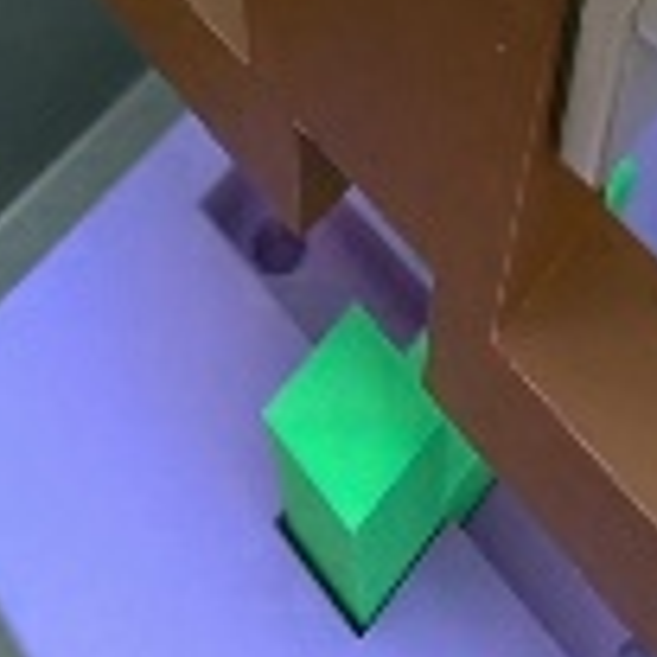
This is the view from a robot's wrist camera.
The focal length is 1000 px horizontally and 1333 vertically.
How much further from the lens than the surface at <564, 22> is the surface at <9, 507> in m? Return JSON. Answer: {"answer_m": 0.173}
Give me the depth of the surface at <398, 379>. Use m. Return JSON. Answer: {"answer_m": 0.231}
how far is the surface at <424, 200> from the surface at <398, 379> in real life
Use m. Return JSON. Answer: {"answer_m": 0.079}
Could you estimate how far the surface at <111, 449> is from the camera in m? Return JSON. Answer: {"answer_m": 0.289}
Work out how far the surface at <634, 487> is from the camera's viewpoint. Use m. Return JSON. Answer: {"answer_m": 0.151}
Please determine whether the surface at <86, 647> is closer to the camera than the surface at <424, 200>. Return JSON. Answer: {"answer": false}
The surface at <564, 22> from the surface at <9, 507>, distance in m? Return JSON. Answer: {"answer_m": 0.217}
